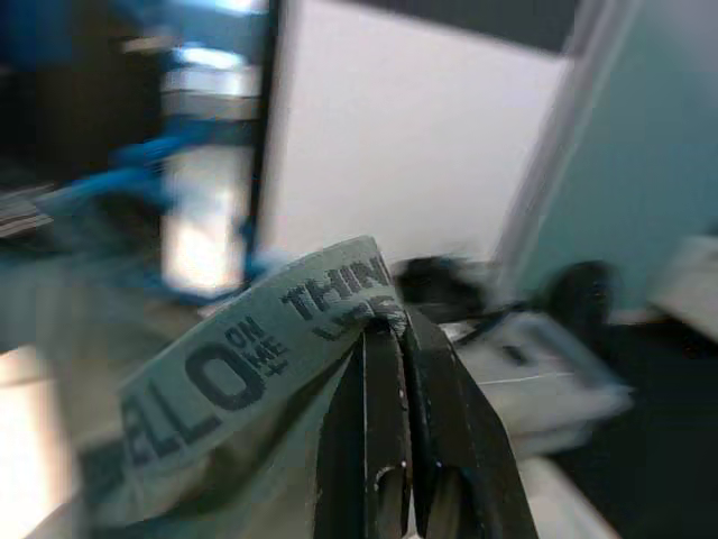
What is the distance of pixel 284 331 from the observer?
0.337 feet

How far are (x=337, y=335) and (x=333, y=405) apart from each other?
0.088 feet

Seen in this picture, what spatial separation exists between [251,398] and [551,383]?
989 mm

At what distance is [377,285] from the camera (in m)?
0.10

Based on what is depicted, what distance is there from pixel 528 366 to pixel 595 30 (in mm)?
817

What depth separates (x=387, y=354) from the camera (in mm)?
85

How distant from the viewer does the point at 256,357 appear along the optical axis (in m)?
0.10

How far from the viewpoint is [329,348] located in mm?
102

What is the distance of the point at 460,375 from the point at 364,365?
1.7cm

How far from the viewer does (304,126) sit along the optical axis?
0.96 meters

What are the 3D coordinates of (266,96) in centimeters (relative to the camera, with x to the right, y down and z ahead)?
(-19.0, -34.6, 95.1)

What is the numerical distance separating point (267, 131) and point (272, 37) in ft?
0.60

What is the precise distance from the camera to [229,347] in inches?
4.12

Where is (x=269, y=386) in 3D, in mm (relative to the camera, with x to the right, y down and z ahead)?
(-20, 29, 104)

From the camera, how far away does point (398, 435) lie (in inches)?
2.64

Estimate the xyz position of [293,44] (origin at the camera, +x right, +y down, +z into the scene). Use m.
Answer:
(-0.126, -0.430, 0.901)

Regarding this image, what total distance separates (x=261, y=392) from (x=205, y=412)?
15mm

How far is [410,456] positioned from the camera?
2.58 inches
